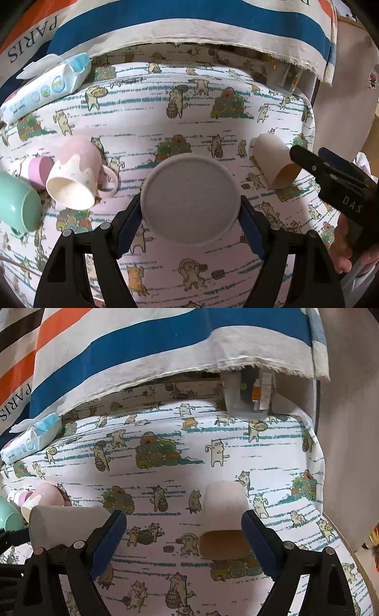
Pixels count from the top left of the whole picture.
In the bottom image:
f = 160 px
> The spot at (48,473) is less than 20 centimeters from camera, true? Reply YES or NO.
NO
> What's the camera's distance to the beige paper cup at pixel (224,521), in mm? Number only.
172
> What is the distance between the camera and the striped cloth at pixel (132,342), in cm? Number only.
19.6
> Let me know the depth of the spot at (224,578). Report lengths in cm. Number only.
16.2
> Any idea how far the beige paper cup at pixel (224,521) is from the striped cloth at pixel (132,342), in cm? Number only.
29.4
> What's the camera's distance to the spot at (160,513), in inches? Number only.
11.0
